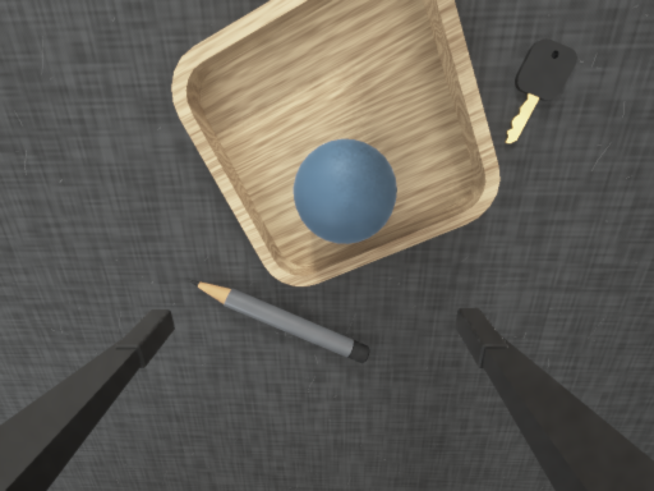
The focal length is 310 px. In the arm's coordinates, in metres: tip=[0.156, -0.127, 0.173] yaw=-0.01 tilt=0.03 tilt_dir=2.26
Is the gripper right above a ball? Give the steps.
Ball: pixel (345, 191)
Where the gripper would land: (326, 225)
Offset right in the image: about 0.013 m
Offset up in the image: about 0.033 m
Image right, in the arm's axes = (cos(yaw), sin(yaw)) = (cos(-0.01), sin(-0.01)) = (1.000, -0.010)
Image up, in the arm's axes = (-sin(yaw), cos(yaw)) = (0.010, 1.000)
Move = offset right * image right + offset up * image up = 0.013 * (1.000, -0.010) + 0.033 * (0.010, 1.000) = (0.013, 0.033) m
New position = tip + move = (0.156, -0.127) + (0.013, 0.033) = (0.169, -0.094) m
Distance to move = sqrt(0.013^2 + 0.033^2) = 0.035 m
Lined up (within 0.02 m)? 0.035 >= 0.02, so no
